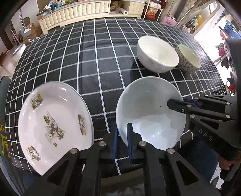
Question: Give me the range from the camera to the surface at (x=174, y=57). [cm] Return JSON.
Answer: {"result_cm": 18.5}

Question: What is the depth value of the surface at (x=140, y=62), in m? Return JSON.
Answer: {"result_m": 0.223}

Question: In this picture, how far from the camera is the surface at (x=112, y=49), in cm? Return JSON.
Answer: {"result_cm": 22.6}

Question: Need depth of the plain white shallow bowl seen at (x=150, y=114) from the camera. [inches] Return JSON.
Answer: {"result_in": 5.8}

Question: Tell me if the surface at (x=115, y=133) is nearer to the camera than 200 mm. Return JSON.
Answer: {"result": true}

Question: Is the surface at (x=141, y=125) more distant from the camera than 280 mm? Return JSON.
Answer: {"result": false}

